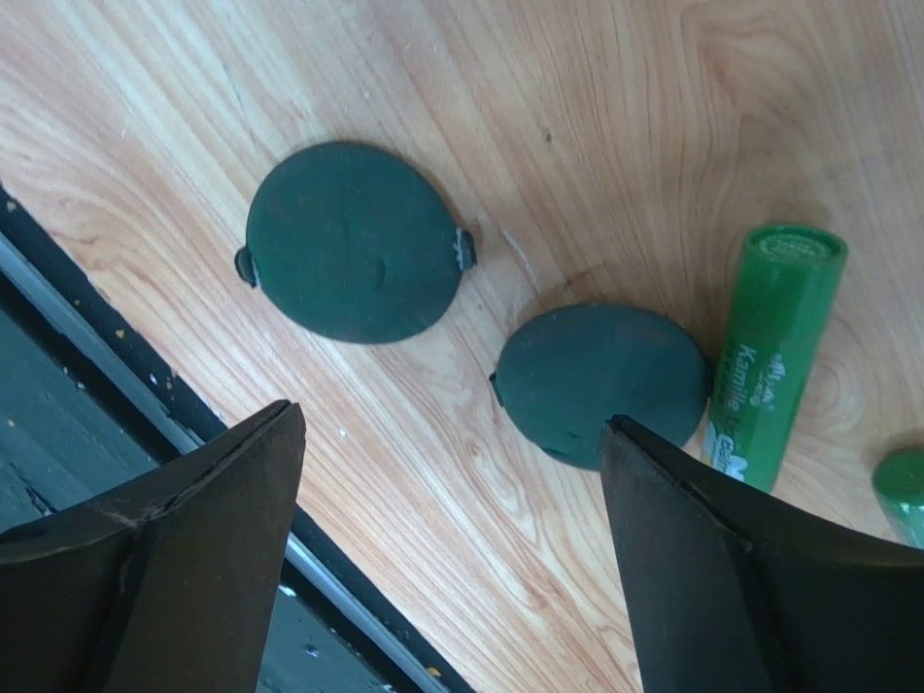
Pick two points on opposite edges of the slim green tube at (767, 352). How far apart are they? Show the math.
True size: about 1.8 cm
Endpoints: (725, 340), (811, 366)
Apparent size = sqrt((811 - 725)^2 + (366 - 340)^2) = 90 px
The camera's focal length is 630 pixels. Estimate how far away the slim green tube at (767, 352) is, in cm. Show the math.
Depth = focal length * true size / apparent size = 630 * 1.8 / 90 = 12.6 cm
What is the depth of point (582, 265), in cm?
14.6
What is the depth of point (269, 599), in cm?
12.4
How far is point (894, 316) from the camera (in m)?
0.136
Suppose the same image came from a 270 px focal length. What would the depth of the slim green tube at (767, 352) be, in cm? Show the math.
Depth = focal length * true size / apparent size = 270 * 1.8 / 90 = 5.4 cm
